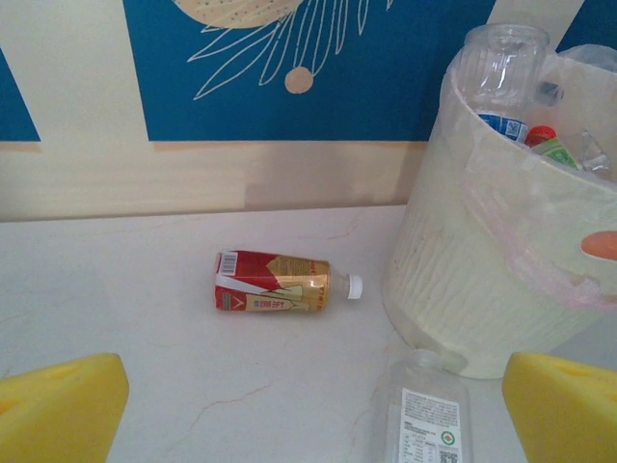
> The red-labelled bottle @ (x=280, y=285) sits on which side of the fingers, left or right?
The red-labelled bottle @ (x=280, y=285)? left.
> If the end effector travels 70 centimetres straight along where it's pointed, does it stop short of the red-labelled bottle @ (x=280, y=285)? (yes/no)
no
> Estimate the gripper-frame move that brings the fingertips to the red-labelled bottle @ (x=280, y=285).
Go 3.8 centimetres left, 17.8 centimetres down and 30.4 centimetres forward.
